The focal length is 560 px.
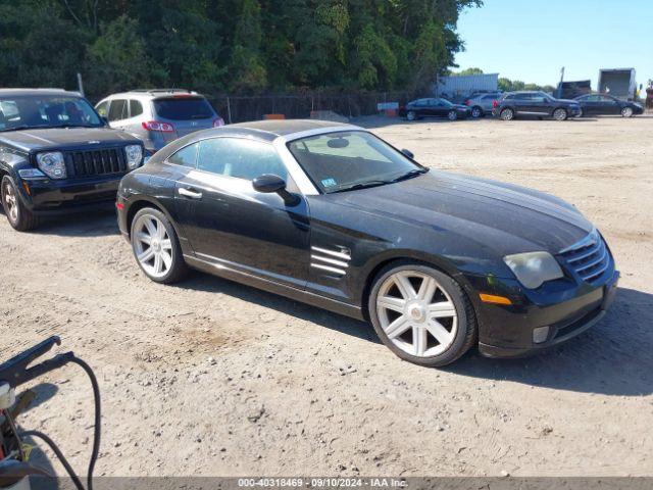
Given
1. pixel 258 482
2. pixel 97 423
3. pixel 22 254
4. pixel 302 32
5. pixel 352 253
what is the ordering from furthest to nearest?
pixel 302 32 → pixel 22 254 → pixel 352 253 → pixel 258 482 → pixel 97 423

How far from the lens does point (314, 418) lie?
3195 millimetres

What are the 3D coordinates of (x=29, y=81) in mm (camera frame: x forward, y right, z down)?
(23781, -12701, -6993)

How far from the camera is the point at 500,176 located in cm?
1109

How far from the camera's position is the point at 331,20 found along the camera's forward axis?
1468 inches

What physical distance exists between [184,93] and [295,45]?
101 ft

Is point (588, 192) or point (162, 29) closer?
point (588, 192)

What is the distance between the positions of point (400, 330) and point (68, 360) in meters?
2.43

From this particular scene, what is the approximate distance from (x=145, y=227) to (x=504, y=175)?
798 centimetres

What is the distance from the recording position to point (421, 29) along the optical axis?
4653cm

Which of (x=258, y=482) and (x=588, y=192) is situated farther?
(x=588, y=192)

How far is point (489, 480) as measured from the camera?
2.68 metres

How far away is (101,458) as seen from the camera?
289 centimetres

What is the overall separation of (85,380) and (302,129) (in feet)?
8.77

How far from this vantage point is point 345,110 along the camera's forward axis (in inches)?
1474

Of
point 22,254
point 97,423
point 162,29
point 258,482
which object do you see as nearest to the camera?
point 97,423

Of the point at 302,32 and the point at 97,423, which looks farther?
the point at 302,32

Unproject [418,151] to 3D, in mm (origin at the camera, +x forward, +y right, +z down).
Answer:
(16172, 2681, -2711)

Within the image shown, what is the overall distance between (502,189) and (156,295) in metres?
3.20

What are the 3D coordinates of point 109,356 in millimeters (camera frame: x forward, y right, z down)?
(3941, -1535, 791)

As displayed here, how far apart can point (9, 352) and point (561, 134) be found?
21.2 m

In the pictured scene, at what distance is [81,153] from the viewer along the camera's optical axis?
7.32m

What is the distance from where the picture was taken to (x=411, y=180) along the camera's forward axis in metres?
4.72
